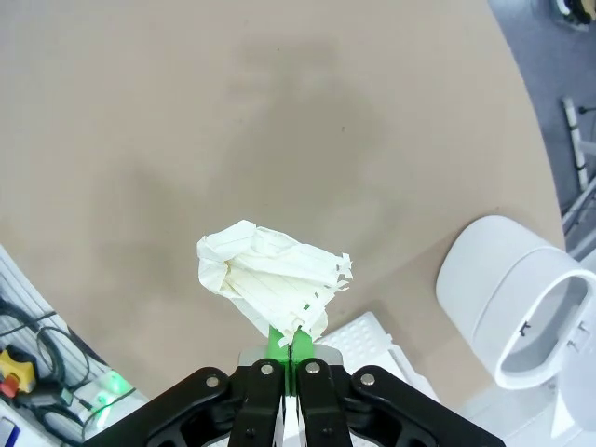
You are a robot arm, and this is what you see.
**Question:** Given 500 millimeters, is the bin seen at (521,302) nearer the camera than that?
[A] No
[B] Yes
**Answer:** B

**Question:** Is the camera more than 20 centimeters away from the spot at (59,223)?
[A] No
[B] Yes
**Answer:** B

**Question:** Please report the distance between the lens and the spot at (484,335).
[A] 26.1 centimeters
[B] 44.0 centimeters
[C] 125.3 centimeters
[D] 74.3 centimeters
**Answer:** A

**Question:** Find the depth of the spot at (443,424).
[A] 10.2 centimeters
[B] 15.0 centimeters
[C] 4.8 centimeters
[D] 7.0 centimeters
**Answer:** D

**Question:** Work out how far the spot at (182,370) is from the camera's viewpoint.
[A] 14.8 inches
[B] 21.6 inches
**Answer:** A

